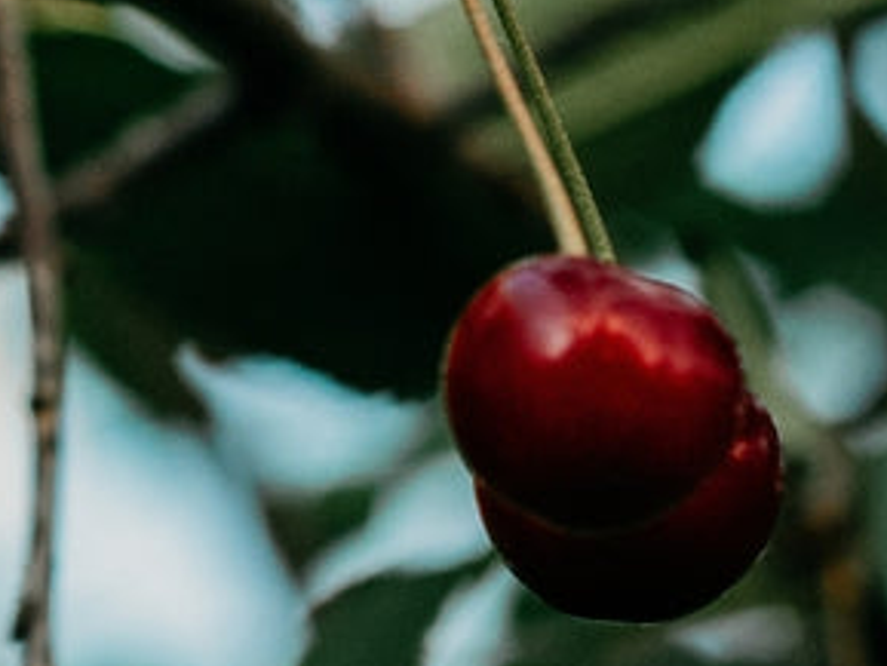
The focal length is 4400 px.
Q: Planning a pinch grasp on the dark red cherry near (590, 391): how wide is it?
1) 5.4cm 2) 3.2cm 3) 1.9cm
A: 3
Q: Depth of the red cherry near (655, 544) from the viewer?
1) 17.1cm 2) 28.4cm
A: 2
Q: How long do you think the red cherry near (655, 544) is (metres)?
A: 0.018m
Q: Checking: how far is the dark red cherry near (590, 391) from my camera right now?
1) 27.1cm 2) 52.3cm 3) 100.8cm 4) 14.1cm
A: 1
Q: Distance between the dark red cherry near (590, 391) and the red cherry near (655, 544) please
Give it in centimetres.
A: 1.7cm
